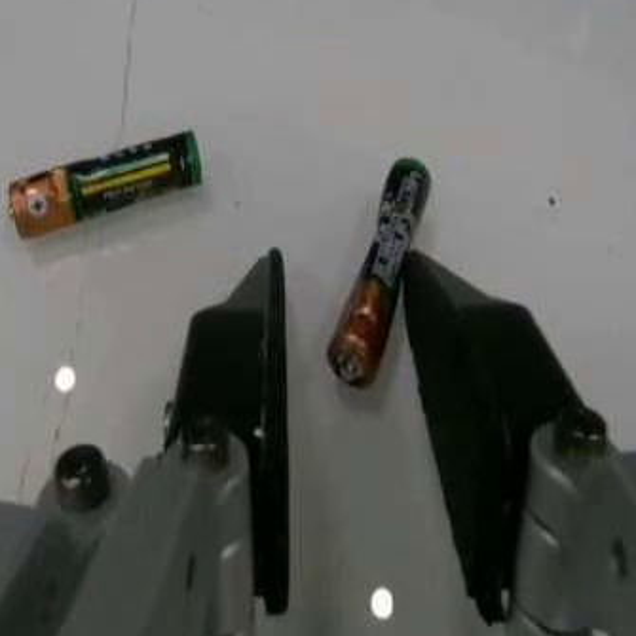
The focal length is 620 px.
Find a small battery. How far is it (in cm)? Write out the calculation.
Position in the image: (54, 198)
Opposite edges: (10, 213), (198, 152)
Span in the image = sqrt((198 - 10)^2 + (213 - 152)^2) = 198 px
True span: about 4.3 cm
Distance = focal length * true span / span in the image = 620 * 4.3 / 198 = 13.5 cm
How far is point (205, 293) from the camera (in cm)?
13.6
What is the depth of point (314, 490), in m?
0.116
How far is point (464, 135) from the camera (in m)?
0.157
